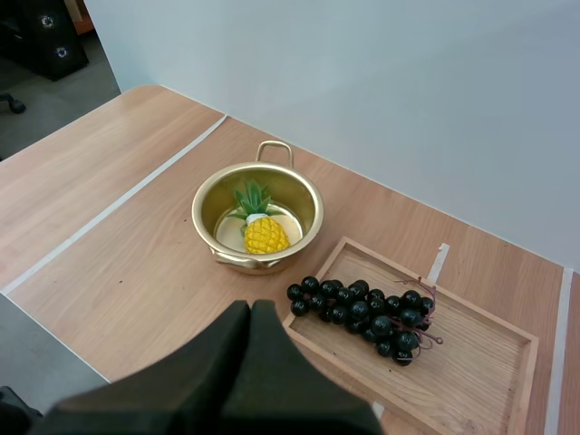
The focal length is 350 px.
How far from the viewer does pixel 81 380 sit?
105.6cm

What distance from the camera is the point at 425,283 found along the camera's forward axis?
1.468 feet

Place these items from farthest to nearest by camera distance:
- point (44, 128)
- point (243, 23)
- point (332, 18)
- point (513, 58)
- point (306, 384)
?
point (44, 128)
point (243, 23)
point (332, 18)
point (513, 58)
point (306, 384)

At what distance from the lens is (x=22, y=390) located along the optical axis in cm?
103.6

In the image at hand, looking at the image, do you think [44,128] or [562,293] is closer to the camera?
[562,293]

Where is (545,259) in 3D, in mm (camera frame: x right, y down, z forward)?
(366, 57, 507)

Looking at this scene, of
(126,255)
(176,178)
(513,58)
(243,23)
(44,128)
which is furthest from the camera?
(44,128)

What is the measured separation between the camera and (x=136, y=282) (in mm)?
450

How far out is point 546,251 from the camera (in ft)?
1.64

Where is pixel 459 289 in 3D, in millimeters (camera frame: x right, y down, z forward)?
(224, 93, 469)

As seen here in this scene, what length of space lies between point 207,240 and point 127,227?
166 mm

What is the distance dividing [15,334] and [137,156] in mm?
957

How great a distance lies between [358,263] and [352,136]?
205 mm

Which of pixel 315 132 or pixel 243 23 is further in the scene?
pixel 315 132

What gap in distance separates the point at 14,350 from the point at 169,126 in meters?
0.98

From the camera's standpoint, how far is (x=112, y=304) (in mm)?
429

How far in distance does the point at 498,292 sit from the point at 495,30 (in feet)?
1.05

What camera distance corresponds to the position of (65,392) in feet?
3.39

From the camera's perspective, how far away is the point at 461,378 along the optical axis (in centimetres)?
39.0

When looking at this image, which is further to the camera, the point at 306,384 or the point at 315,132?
the point at 315,132

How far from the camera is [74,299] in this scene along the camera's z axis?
0.43 meters

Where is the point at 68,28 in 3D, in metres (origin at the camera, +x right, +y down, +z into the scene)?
(-1.239, -1.060, 1.929)

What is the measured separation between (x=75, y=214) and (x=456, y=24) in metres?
0.55
